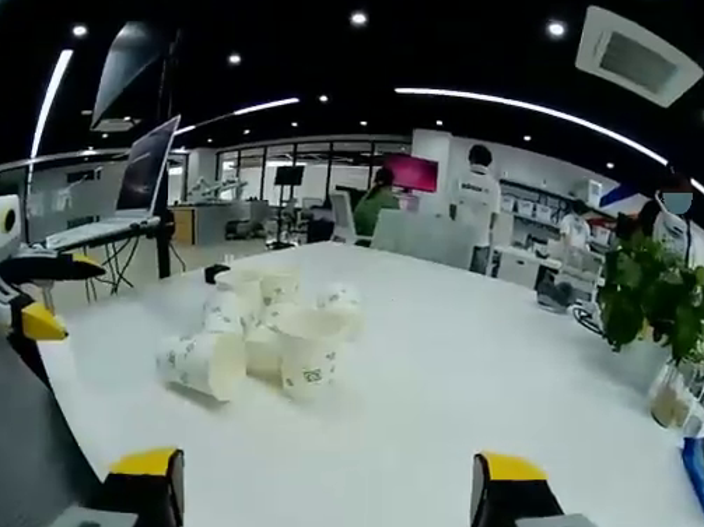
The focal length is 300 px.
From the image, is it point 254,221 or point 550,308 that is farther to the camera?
point 254,221

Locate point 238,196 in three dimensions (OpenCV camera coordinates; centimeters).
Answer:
(-201.8, -128.2, 503.0)

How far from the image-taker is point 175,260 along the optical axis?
3.687 metres

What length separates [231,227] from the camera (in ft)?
16.208

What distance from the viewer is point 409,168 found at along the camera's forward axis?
3.072m

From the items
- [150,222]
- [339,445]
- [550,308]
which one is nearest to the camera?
[339,445]

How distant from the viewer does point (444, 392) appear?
327 millimetres

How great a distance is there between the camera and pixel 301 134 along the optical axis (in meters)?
5.398

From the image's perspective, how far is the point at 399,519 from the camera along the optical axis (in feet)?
0.507

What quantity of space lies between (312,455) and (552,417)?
308 millimetres

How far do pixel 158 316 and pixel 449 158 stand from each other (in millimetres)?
5310

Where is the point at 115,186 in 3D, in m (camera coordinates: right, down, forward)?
(-4.529, -1.772, 4.321)

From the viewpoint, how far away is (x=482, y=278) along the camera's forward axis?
1.024 meters

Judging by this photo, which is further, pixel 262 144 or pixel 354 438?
pixel 262 144

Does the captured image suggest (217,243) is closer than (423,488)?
No

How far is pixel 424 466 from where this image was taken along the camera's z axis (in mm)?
211

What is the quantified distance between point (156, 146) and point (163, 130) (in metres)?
0.041

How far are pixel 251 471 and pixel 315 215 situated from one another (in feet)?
15.868

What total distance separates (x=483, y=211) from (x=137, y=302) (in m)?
2.411

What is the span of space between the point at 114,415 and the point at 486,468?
320mm

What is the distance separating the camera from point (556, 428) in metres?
0.258

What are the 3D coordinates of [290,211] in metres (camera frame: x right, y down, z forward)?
(-1.054, -0.923, 5.049)

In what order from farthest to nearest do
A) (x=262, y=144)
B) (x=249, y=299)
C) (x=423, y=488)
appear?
(x=262, y=144), (x=249, y=299), (x=423, y=488)
